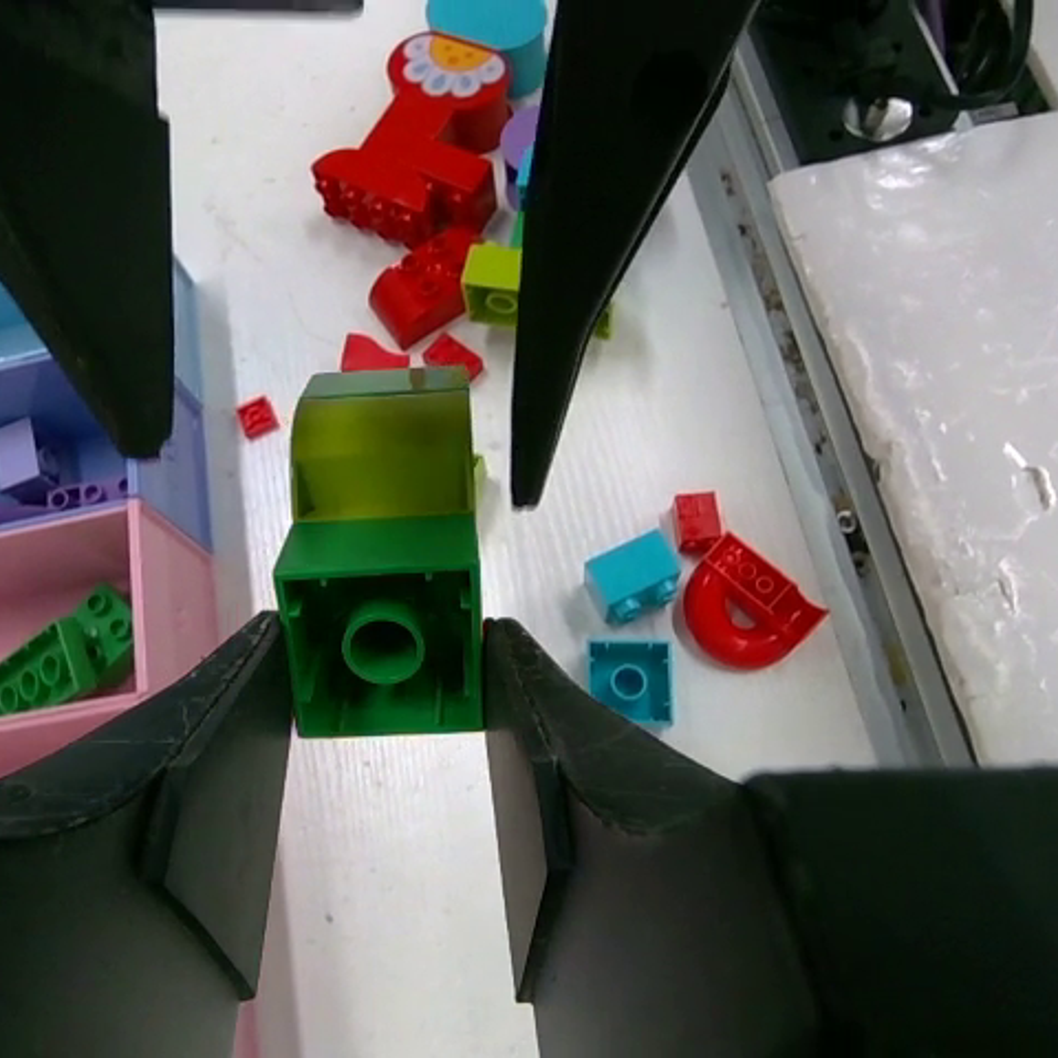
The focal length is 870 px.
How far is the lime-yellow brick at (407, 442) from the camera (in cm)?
15.0
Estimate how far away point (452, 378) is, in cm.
16.3
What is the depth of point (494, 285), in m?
0.357
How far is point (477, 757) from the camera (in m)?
0.344
